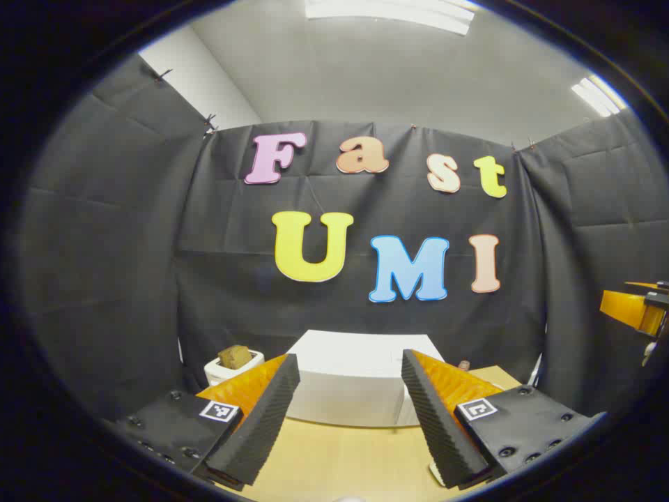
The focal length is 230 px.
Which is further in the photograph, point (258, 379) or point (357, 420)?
point (357, 420)

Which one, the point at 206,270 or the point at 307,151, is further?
the point at 307,151

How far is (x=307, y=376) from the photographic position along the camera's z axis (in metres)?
0.466

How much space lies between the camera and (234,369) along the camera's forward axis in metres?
0.561

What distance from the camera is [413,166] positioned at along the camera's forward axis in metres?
1.003

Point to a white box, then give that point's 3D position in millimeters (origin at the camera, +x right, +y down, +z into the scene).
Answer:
(231, 367), at (-335, 415, 560)

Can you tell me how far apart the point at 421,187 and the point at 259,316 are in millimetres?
1004

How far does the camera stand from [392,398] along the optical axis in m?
0.432

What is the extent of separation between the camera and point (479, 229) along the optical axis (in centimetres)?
93.9

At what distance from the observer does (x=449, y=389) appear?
0.268 feet

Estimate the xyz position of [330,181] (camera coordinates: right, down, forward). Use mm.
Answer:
(-21, -371, 1004)

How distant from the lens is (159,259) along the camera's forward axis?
75.2 cm

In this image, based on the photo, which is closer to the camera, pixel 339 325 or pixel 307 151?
pixel 339 325

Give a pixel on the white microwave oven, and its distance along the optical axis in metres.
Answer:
[349,381], 0.450 metres

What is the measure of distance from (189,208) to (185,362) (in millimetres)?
898

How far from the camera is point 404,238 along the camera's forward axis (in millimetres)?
941

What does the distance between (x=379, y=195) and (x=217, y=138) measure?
103.4 centimetres

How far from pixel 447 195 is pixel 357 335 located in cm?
84.5

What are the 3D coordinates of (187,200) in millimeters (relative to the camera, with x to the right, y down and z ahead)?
(-752, -292, 927)
